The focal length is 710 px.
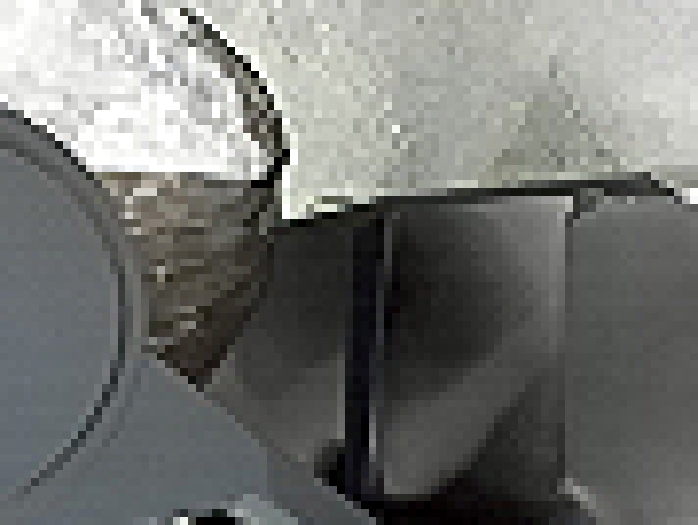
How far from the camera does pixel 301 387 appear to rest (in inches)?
24.04

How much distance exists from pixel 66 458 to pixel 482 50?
648mm

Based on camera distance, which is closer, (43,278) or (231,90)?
(43,278)

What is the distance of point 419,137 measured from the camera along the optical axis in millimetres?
834

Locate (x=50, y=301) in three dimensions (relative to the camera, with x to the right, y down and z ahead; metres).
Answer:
(-0.089, 0.012, 0.231)

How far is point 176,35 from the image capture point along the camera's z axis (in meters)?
0.42

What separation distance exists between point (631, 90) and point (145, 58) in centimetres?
46.3

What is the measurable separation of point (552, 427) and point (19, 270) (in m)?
0.36

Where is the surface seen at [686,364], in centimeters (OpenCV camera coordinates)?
(19.5, 5.9, 38.5)

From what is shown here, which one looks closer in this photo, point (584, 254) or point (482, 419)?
point (584, 254)

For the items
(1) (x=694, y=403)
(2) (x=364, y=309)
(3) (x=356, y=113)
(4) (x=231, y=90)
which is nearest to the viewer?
(1) (x=694, y=403)

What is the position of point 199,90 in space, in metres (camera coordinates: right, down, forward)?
(-0.080, -0.096, 0.413)

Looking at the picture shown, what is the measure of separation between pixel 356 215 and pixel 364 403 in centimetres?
15.7

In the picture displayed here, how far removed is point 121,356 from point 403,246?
373 millimetres

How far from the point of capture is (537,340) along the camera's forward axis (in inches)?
19.43

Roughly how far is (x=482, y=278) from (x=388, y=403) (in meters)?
0.13

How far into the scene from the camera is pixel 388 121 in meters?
0.86

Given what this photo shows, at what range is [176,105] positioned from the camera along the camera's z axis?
15.92 inches

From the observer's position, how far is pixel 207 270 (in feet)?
1.42

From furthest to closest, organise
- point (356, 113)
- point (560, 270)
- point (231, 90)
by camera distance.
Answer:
point (356, 113), point (560, 270), point (231, 90)

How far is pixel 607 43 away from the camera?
673mm

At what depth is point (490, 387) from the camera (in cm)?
51.8

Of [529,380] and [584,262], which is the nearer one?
[584,262]
